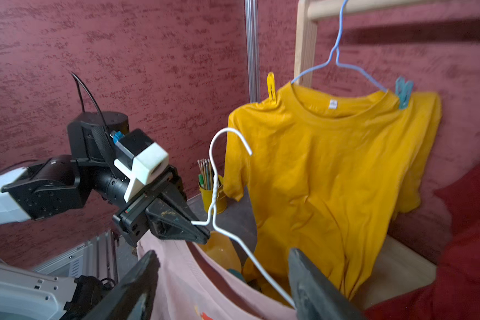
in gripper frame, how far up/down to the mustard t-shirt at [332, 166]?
127 mm down
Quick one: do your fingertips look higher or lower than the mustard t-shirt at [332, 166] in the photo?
Lower
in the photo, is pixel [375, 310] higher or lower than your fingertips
Lower
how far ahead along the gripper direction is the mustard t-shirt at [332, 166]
~321 mm
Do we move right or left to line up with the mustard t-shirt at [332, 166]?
Right
